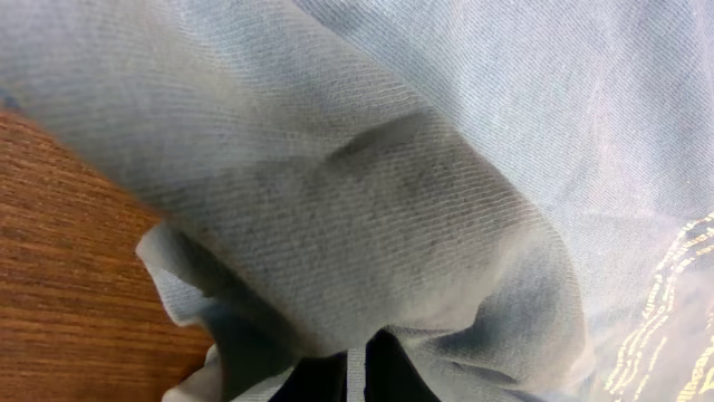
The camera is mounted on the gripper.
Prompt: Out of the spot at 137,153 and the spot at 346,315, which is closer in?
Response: the spot at 137,153

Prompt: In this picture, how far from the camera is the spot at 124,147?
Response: 65 millimeters

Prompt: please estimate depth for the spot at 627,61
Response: 112 millimeters

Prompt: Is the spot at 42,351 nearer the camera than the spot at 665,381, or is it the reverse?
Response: the spot at 42,351

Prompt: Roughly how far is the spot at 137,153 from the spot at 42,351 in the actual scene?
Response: 45 millimeters

